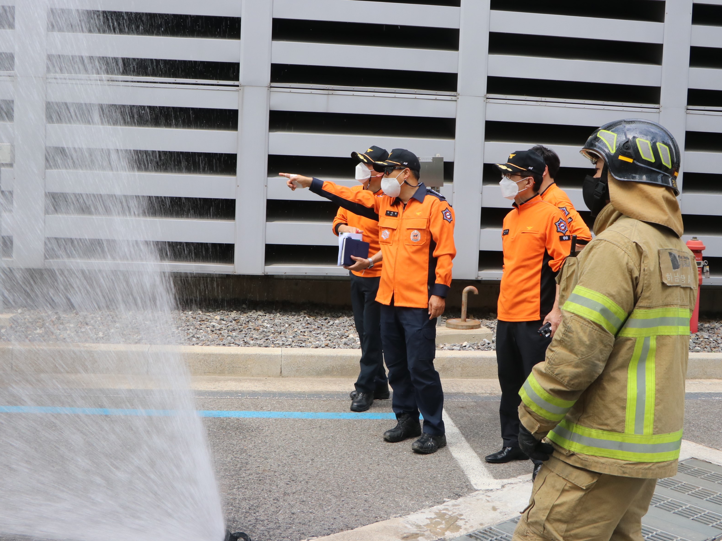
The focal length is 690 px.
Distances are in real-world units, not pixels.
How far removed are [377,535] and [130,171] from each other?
7198 mm

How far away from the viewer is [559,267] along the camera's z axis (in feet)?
14.4

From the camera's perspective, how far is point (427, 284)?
492 centimetres

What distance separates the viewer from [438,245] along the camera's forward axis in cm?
490

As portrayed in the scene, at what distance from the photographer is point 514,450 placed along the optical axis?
4.67 meters

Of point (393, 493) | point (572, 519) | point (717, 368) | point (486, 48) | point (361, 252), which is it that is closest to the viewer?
point (572, 519)

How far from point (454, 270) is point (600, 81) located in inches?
131

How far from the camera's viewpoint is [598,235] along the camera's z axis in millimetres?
2303

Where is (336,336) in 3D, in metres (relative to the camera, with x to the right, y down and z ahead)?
(-0.29, 0.76, 7.95)

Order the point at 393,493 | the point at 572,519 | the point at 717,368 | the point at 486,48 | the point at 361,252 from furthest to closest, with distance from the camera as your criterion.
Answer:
the point at 486,48
the point at 717,368
the point at 361,252
the point at 393,493
the point at 572,519

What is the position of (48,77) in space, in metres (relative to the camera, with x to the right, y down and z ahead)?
(-4.02, -2.48, 8.88)

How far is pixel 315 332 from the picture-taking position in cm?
816

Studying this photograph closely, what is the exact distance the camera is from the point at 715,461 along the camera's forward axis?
15.2 feet

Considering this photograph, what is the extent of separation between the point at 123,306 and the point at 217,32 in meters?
4.09

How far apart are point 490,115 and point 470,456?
568 cm

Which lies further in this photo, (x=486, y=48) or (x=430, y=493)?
(x=486, y=48)

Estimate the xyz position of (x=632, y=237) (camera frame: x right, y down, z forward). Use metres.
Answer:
(0.86, -0.10, 2.18)

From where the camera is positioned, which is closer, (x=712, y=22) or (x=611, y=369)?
(x=611, y=369)

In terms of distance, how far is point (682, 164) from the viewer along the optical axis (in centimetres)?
979

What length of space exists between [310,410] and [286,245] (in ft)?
13.5

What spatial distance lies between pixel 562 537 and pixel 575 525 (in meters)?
0.06

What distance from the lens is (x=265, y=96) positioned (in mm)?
8881

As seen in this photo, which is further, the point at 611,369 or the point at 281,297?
the point at 281,297
